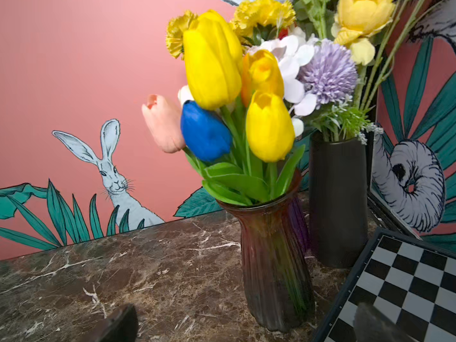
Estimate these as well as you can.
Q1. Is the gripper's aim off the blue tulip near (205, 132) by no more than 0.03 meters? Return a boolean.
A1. false

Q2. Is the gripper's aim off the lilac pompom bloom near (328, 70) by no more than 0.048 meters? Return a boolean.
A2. false

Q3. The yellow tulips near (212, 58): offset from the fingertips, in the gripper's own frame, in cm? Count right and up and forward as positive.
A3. (-2.2, +9.6, +9.6)

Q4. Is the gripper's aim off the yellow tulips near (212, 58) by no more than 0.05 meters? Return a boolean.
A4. false

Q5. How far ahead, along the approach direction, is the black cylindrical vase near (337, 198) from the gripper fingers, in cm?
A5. 21.7

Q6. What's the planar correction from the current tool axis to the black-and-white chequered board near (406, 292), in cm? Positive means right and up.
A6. (+21.4, -15.3)

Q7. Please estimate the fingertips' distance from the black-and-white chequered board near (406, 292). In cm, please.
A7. 29.7

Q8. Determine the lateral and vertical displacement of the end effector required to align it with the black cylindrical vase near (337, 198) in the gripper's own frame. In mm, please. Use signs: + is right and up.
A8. (+135, -64)

